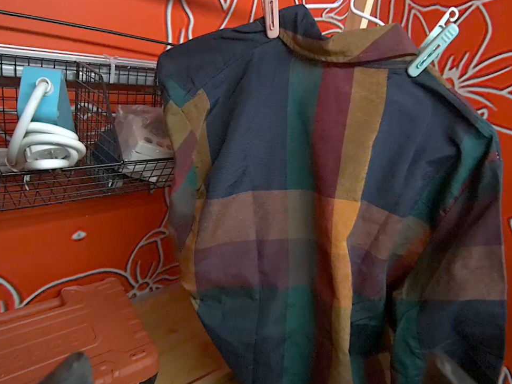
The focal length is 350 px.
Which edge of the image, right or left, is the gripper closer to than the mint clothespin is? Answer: Left.
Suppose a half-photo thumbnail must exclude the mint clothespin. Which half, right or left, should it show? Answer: Left.
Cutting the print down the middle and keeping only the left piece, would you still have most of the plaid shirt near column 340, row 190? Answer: No.
